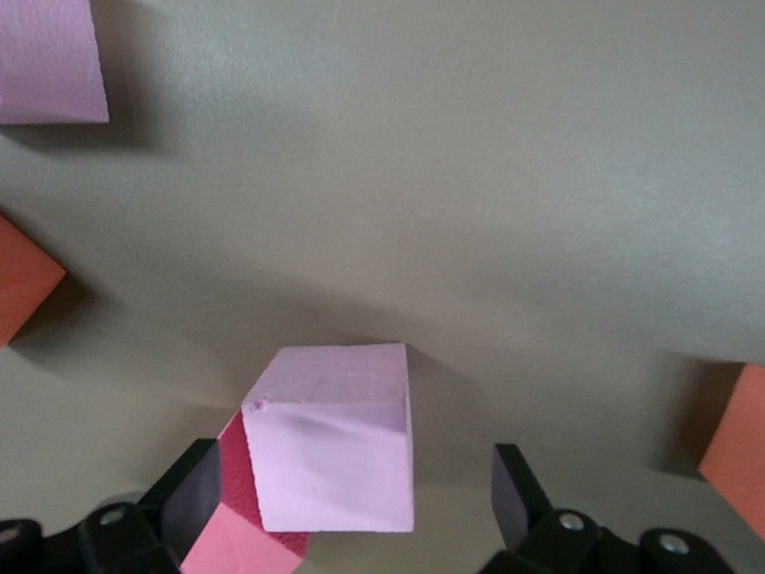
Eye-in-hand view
Q1. If the image is turned a quarter turn clockwise, does the light pink block at pixel <234, 544> end up higher or lower than the cube at pixel <732, 466>?
A) higher
B) lower
A1. A) higher

Q2. Filling the blank in 'the cube at pixel <732, 466> is to the ___ of the light pink block at pixel <234, 544>', which word makes it true, left or right?
A) right
B) left
A2. A) right

